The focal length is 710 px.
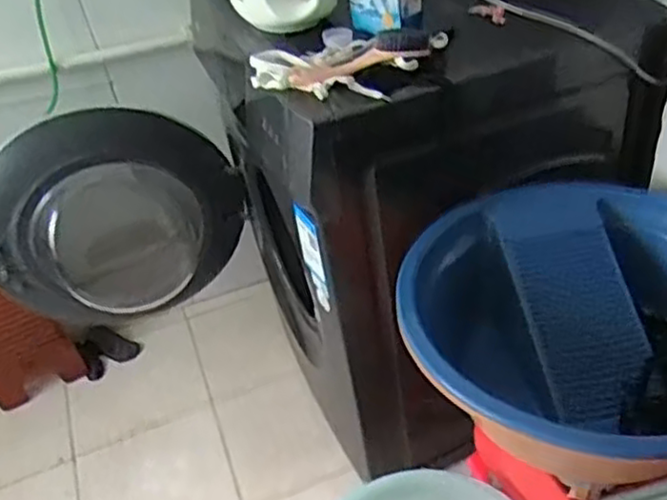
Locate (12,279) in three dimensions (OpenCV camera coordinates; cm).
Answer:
(-57.8, 6.1, 143.3)

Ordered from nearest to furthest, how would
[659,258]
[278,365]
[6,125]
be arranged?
[659,258] → [6,125] → [278,365]

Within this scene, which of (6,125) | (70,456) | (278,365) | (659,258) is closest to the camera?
(659,258)

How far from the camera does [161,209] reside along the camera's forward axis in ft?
4.782

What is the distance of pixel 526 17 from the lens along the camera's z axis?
985 mm

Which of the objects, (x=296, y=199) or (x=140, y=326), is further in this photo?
(x=140, y=326)

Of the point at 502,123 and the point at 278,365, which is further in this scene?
the point at 278,365

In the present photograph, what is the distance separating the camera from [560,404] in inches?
35.04

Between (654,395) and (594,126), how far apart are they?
0.428 metres

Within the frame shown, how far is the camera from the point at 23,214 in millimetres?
1382

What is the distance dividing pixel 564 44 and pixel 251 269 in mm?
1106

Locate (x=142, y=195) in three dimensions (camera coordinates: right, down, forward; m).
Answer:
(-0.348, -0.097, 1.432)

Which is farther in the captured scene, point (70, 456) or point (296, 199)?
point (70, 456)

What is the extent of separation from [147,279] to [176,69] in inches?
18.04

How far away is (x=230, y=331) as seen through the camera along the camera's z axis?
1.916 meters

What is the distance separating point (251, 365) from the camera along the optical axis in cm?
193.0

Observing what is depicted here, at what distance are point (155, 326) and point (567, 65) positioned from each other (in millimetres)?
1289

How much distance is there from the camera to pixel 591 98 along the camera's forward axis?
1.039 meters

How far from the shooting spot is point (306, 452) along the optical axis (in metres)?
1.609

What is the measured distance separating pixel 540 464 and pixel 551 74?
1.819ft

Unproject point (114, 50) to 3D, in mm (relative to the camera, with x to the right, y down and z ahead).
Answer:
(-425, -397, 1563)

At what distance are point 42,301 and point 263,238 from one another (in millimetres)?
434

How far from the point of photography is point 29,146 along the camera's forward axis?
4.362ft
